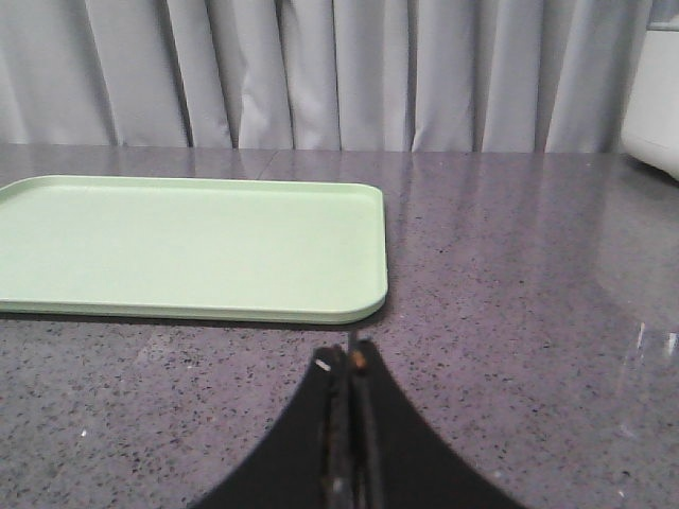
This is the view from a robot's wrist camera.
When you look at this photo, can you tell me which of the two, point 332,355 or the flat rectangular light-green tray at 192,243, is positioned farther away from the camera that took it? The flat rectangular light-green tray at 192,243
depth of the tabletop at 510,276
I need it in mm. 374 millimetres
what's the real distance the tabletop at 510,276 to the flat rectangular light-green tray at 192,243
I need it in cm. 24.5 centimetres
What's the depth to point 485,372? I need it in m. 0.271 metres
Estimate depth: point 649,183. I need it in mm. 590 millimetres
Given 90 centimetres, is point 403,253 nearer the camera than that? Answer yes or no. Yes
